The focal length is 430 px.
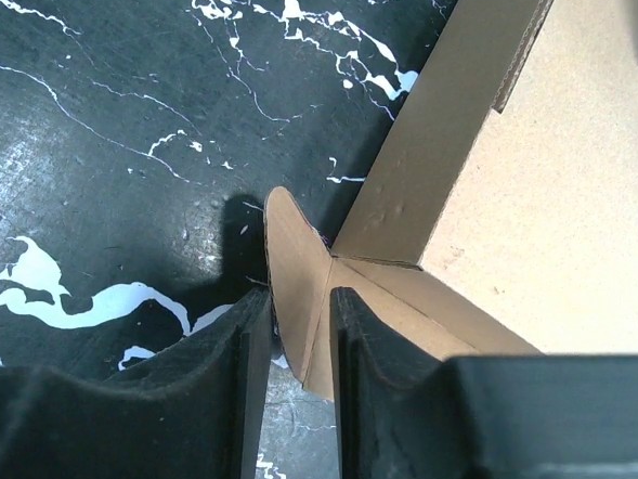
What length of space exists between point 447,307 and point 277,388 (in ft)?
0.254

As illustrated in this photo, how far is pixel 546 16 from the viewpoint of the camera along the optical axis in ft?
0.500

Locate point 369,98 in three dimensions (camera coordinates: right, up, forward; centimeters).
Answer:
(2.3, 6.4, 19.5)

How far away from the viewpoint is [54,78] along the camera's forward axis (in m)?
0.142

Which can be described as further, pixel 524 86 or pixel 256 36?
pixel 256 36

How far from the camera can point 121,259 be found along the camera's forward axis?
0.498 ft

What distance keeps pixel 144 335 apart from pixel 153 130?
7.5 cm

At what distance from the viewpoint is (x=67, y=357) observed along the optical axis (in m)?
0.144

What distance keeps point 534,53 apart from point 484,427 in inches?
6.12

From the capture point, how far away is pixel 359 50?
0.630ft

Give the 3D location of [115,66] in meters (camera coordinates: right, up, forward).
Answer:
(-0.072, 0.061, 0.150)

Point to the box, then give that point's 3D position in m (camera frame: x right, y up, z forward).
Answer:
(559,201), at (0.090, 0.014, 0.157)

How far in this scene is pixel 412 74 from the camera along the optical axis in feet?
0.672

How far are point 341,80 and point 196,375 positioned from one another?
0.153 m

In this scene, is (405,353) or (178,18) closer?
(405,353)

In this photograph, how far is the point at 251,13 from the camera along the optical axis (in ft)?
0.561

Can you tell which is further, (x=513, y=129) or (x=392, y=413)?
(x=513, y=129)

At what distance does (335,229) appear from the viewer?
7.39 inches
